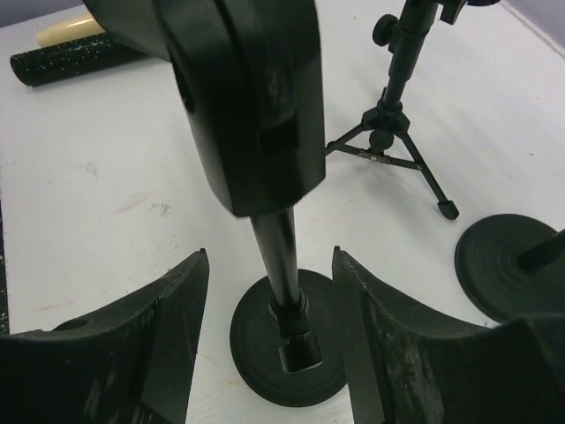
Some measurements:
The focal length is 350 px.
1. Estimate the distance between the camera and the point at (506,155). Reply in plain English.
From the viewpoint of this photo, the point at (506,155) is 38.3 centimeters away.
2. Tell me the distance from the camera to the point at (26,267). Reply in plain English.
The z-distance from the camera to the point at (26,267) is 35.0 centimeters.
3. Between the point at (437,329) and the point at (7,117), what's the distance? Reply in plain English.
As the crow flies, the point at (437,329) to the point at (7,117) is 55.9 centimeters.
